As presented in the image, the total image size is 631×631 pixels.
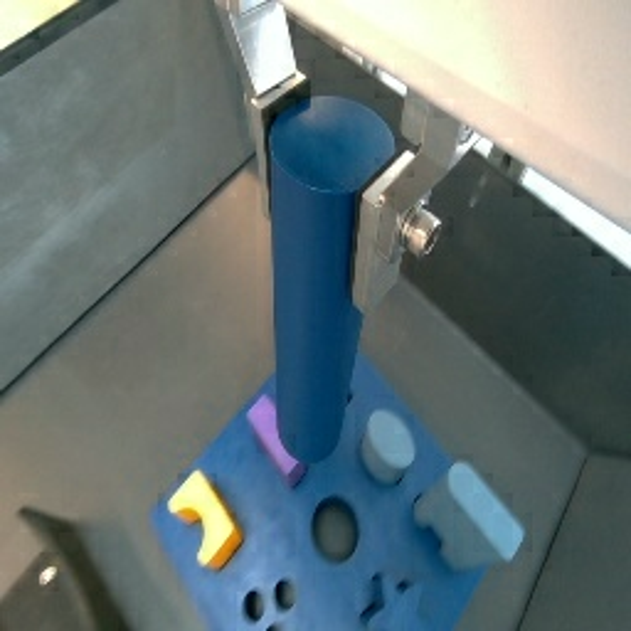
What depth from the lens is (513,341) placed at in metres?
0.421

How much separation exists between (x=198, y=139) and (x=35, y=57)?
7.41 inches

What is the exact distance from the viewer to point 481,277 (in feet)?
1.374

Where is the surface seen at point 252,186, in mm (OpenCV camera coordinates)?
(-80, -139, 550)

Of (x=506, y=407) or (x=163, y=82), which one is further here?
(x=163, y=82)

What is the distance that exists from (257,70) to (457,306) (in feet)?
1.271

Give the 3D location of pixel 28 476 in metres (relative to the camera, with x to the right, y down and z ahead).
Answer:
(-0.298, 0.129, 0.406)

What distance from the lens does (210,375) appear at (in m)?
0.446

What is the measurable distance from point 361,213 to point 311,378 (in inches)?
2.95

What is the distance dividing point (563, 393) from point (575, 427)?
0.035m

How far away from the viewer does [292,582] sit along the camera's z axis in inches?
12.97

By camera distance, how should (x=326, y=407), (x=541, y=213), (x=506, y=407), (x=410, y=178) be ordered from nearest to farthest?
1. (x=410, y=178)
2. (x=326, y=407)
3. (x=541, y=213)
4. (x=506, y=407)

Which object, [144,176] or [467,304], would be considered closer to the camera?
[467,304]

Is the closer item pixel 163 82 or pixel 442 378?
pixel 442 378

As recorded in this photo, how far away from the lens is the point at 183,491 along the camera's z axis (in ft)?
0.998

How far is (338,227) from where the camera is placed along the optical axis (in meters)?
0.120

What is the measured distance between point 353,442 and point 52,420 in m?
0.335

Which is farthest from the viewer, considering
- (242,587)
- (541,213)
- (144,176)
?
(144,176)

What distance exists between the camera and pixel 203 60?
20.62 inches

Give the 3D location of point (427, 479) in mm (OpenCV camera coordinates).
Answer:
(111, 114, 356)

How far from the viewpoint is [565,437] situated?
418 millimetres

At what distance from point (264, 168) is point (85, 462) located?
39.1 cm

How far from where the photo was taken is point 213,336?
1.526ft
